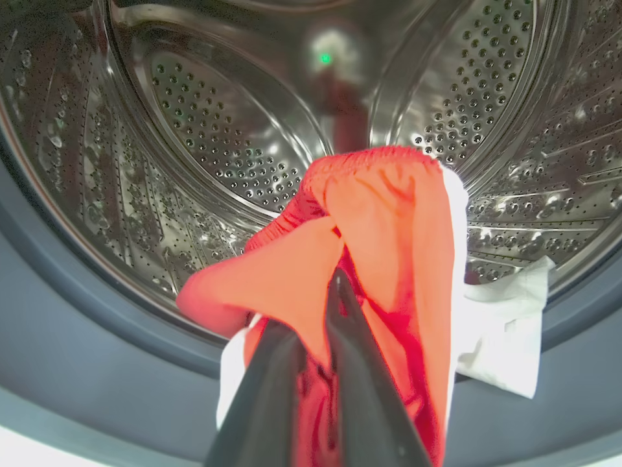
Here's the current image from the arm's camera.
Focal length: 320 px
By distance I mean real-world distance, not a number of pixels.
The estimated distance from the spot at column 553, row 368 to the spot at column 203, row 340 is 20.7 cm.
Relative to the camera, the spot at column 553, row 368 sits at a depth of 16.1 cm.
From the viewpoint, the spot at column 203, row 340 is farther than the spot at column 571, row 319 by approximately 5.0 cm.
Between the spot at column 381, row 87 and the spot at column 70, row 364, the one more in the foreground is the spot at column 70, row 364.
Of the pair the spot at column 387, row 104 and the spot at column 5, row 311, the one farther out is the spot at column 387, row 104.
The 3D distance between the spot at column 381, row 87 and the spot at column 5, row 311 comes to 37.1 cm.
